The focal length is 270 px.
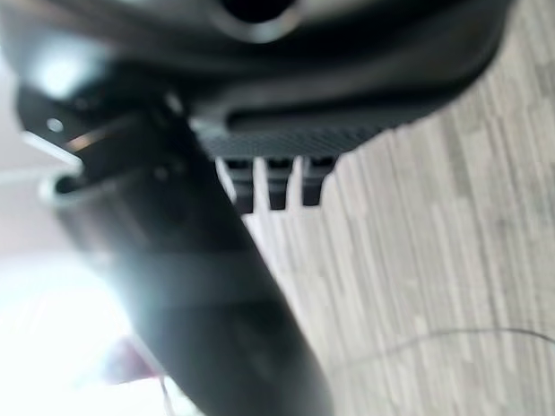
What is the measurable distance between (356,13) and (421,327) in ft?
2.707

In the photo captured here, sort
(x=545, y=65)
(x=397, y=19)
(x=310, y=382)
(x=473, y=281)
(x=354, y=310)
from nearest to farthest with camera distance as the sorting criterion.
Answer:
(x=397, y=19), (x=310, y=382), (x=545, y=65), (x=473, y=281), (x=354, y=310)

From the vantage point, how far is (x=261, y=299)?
0.202ft

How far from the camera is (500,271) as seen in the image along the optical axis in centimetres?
54.3

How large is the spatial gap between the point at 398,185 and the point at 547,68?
1.046 feet

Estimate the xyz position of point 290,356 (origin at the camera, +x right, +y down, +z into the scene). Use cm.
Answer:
(0.3, 3.5, 6.3)

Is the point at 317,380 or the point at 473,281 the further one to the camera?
the point at 473,281

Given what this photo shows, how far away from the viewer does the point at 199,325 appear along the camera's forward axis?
56 mm

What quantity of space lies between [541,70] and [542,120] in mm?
80

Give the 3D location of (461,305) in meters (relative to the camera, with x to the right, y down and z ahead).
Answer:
(0.419, 0.222, 0.612)

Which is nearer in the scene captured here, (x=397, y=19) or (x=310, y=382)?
(x=397, y=19)

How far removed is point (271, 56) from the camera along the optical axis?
4.9 centimetres

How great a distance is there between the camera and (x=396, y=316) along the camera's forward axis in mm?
748

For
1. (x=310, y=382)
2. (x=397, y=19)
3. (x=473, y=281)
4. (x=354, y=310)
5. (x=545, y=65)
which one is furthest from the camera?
(x=354, y=310)

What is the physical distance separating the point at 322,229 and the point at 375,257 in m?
0.198

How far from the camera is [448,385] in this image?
0.681m

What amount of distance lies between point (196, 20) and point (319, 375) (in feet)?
0.272

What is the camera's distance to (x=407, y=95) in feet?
0.177

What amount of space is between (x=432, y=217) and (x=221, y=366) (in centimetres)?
67.2

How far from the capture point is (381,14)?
0.141 ft

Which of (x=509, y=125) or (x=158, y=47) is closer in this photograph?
(x=158, y=47)

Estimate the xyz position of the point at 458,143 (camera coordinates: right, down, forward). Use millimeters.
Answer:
(367, -130, 553)

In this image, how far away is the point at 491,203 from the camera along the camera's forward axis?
0.531 meters
